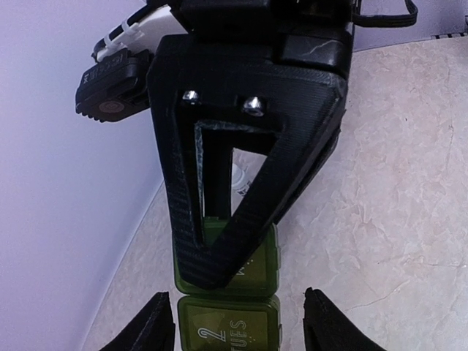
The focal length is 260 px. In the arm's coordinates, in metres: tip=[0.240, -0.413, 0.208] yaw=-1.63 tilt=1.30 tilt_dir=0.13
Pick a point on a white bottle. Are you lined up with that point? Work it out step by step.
White bottle: at (241, 183)
Where the gripper would land if lowered straight down: (238, 303)
Offset right in the picture ≈ -0.098 m
Offset up in the picture ≈ 0.245 m
Picture right, in the arm's axes = (cos(yaw), sin(yaw)) = (cos(-1.63), sin(-1.63)) = (-0.059, -0.998)
Picture up, in the arm's axes = (-sin(yaw), cos(yaw)) = (0.998, -0.059)
Move = offset right × picture right + offset up × picture up = -0.098 × (-0.059, -0.998) + 0.245 × (0.998, -0.059) = (0.250, 0.083) m
Goal = tip + move = (0.240, -0.413) + (0.250, 0.083) = (0.490, -0.330) m
Distance to move = √(0.250² + 0.083²) = 0.263 m
Lined up (within 0.02 m)? 0.263 ≥ 0.02, so no
